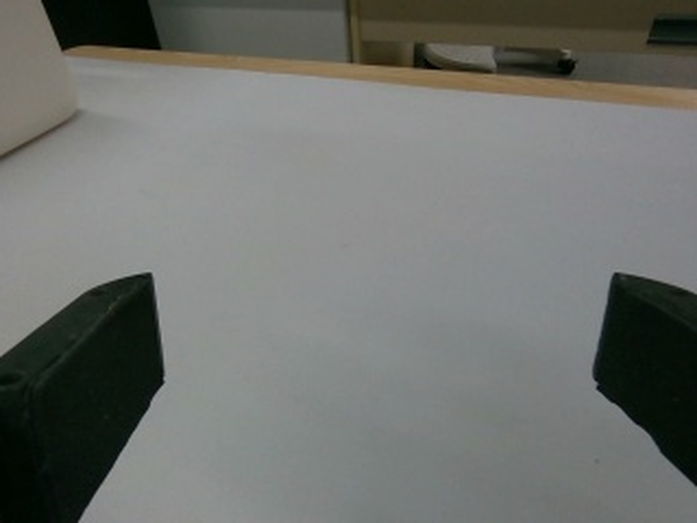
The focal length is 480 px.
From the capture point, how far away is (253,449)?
0.173 meters

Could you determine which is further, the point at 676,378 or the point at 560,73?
the point at 560,73

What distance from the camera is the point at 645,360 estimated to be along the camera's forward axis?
0.262 ft

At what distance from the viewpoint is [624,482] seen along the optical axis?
0.155m

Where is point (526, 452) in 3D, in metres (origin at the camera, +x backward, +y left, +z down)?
(-0.165, -0.061, 0.066)

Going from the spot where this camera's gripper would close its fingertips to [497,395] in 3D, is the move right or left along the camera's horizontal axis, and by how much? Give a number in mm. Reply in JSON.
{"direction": "right", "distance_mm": 51}

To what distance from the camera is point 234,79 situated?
0.468m

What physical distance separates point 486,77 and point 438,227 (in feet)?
0.923

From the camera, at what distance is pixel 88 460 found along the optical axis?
6.7cm

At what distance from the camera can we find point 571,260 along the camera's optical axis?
0.236 metres

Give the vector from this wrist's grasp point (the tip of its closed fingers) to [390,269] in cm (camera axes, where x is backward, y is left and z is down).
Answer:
(-13.0, -1.6, -0.3)

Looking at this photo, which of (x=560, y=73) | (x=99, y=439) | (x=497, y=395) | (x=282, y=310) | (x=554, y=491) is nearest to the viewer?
(x=99, y=439)

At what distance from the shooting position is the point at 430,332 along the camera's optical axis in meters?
0.209

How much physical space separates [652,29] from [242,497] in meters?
1.434

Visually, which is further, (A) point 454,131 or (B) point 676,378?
(A) point 454,131

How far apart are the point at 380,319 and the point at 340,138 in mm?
183

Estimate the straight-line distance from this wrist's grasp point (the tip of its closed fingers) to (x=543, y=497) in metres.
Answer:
0.099

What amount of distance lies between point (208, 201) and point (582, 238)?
0.221 metres

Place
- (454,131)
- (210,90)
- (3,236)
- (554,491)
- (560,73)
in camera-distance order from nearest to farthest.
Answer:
(554,491) < (3,236) < (454,131) < (210,90) < (560,73)

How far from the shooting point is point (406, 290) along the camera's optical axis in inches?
9.01

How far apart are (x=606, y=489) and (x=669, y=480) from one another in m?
0.021

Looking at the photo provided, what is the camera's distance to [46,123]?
0.398 m

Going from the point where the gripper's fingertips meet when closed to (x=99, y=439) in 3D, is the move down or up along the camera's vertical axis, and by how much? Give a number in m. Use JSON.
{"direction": "down", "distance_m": 0.020}

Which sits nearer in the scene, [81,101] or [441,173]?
[441,173]

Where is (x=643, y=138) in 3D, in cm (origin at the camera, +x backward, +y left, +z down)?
(-31.9, -19.7, -8.2)

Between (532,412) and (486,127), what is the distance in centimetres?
23.4

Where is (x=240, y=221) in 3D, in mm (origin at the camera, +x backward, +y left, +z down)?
(-284, 65, -24)
